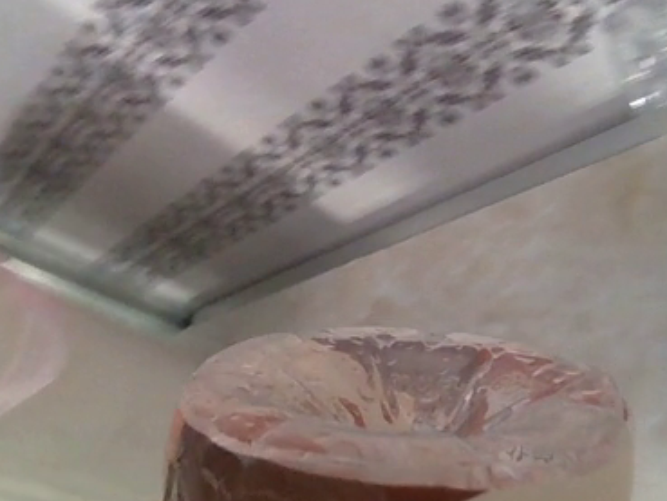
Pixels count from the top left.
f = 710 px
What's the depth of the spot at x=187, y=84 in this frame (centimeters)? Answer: about 47.3 cm
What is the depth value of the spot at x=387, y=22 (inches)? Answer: about 15.2 in
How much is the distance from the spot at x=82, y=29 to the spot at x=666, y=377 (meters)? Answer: about 0.384 m
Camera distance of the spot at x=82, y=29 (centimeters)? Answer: about 44.9 cm
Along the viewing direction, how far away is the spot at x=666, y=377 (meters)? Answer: about 0.286 m
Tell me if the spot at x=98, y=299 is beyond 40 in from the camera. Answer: nope
